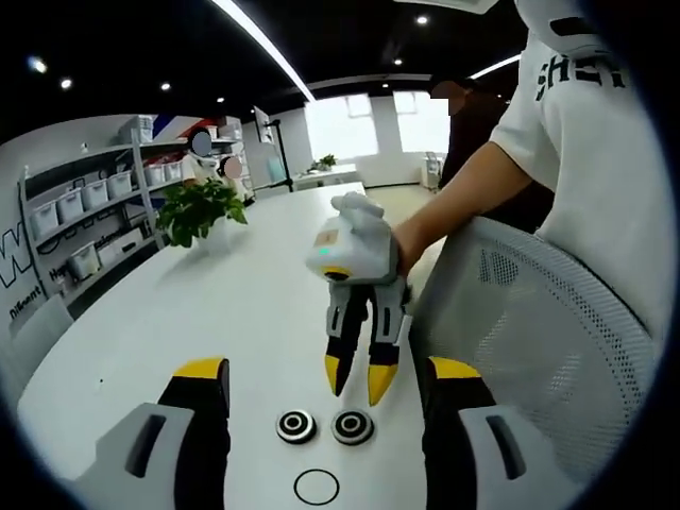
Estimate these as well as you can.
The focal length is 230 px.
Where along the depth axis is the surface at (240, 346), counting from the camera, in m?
About 0.331 metres.
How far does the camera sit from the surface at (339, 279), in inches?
About 7.9 inches from the camera.
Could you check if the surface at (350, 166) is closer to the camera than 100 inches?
nope
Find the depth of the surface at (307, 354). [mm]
305 millimetres.
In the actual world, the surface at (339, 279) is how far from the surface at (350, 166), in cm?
I'd say 486.1 centimetres.
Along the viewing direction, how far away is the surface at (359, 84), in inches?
Maybe 167.9 inches.
